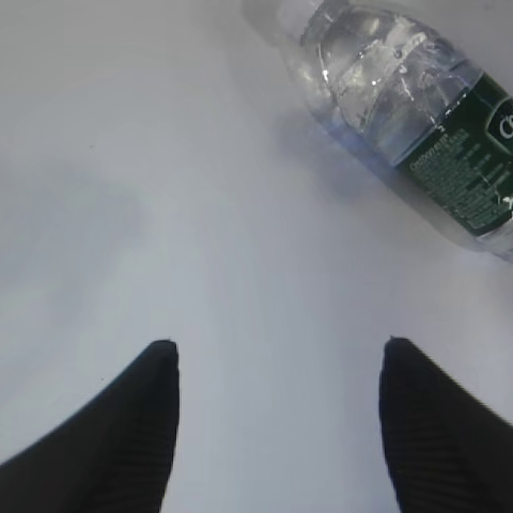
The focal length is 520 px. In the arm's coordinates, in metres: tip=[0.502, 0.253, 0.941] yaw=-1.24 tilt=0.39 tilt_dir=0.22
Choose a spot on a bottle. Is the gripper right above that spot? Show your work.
Bottle: at (377, 74)
Spot straight below the gripper: (261, 304)
Offset right in the picture ~ 0.052 m
Offset up in the picture ~ 0.111 m
Picture right, in the arm's axes = (cos(yaw), sin(yaw)) = (cos(-1.24), sin(-1.24)) = (0.325, -0.946)
Picture up, in the arm's axes = (-sin(yaw), cos(yaw)) = (0.946, 0.325)
Move = offset right * picture right + offset up * picture up = 0.052 * (0.325, -0.946) + 0.111 * (0.946, 0.325) = (0.122, -0.013) m
New position = tip + move = (0.502, 0.253) + (0.122, -0.013) = (0.624, 0.240) m
Length of the move = sqrt(0.122**2 + (-0.013)**2) = 0.123 m
Lined up (within 0.02 m)? 0.123 >= 0.02, so no
